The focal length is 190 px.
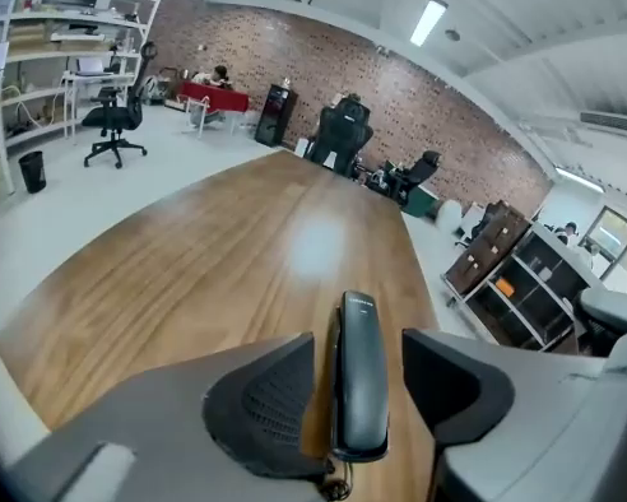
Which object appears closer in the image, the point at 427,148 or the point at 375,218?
the point at 375,218

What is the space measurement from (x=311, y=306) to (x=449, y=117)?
3.515 meters

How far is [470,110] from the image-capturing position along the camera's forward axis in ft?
6.251

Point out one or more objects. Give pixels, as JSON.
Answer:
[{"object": "telephone", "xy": [361, 367]}]

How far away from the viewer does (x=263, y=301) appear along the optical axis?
23.9cm

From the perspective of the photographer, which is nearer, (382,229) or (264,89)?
(382,229)

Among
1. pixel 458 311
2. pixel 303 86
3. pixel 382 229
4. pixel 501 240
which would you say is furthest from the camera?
pixel 303 86

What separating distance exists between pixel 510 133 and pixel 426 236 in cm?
249.7

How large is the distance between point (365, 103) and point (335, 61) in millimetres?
829

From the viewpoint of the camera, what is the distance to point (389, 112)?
235.1cm

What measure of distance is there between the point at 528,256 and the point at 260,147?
3446mm

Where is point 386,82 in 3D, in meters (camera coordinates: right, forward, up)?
(1.005, 2.100, 2.547)

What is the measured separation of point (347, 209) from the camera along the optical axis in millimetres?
520

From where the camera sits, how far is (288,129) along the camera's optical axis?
2918 mm

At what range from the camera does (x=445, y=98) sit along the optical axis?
1958 millimetres

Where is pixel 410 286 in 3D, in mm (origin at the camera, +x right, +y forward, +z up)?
(194, 355, -75)

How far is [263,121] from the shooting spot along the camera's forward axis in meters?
2.629

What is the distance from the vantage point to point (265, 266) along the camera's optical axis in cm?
28.0
